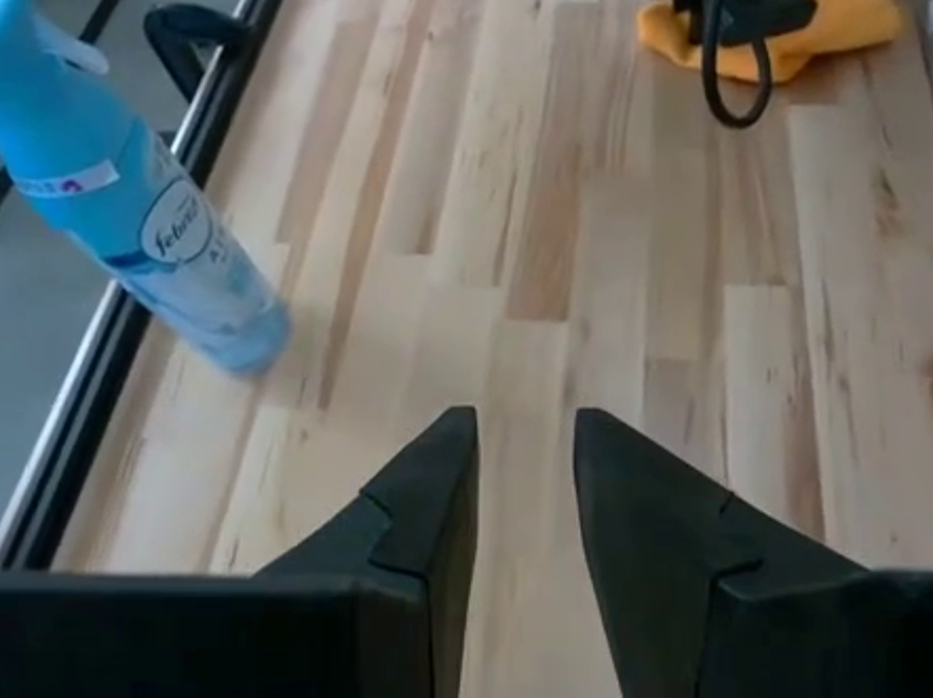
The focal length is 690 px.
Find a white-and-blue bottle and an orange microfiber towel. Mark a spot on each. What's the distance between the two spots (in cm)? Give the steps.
White-and-blue bottle: at (98, 173), depth ≈ 27.3 cm
Orange microfiber towel: at (853, 1), depth ≈ 45.4 cm
Gap in the image plane ≈ 43.5 cm
Depth gap = 45.4 - 27.3 = 18.1 cm
Distance = √(gap in the image plane² + depth gap²) = √(43.5² + 18.1²) = 47.1 cm
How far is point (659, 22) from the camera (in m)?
0.479
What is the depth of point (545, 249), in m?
0.432
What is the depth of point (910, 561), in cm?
31.6
